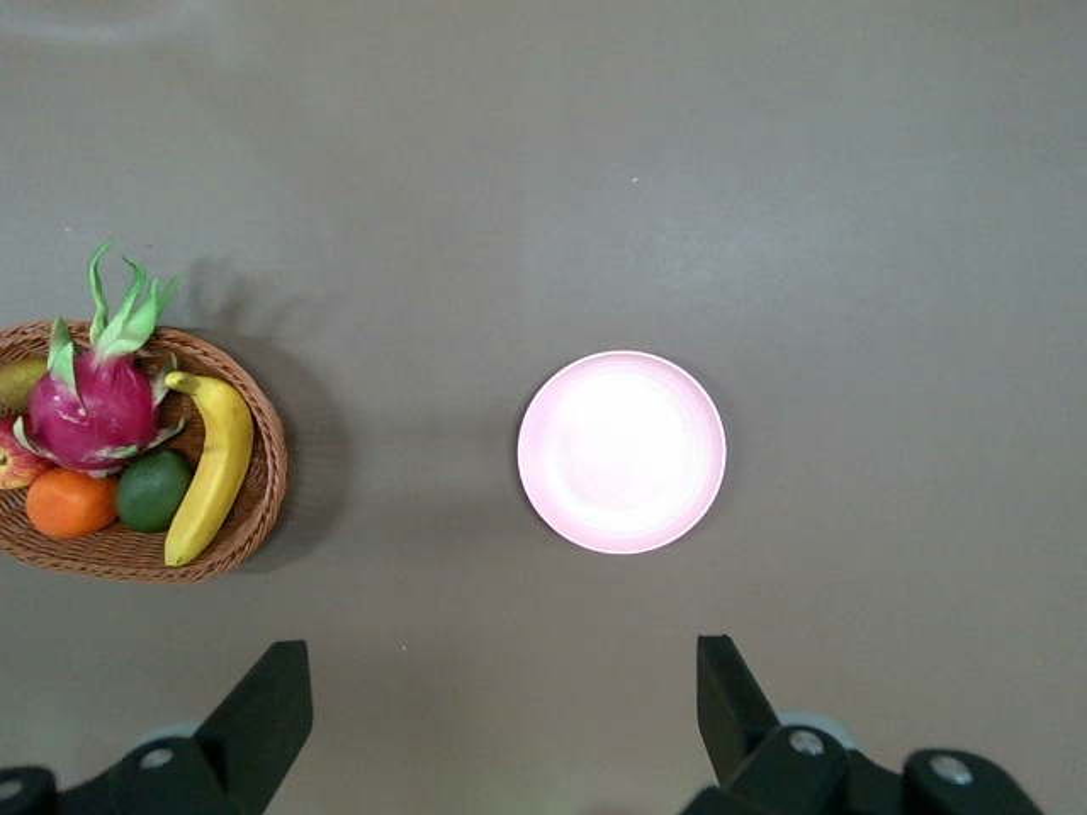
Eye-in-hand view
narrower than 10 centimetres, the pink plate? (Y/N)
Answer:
N
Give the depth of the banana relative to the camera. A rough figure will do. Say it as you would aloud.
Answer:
sixty-one centimetres
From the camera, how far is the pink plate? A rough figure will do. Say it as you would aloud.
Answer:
sixty-three centimetres
